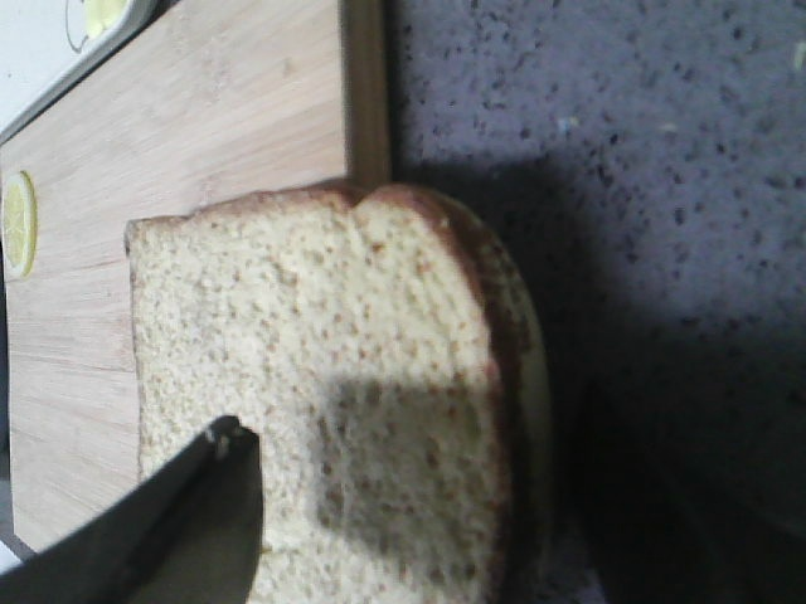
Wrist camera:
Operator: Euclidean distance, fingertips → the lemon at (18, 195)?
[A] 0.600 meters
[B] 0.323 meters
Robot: B
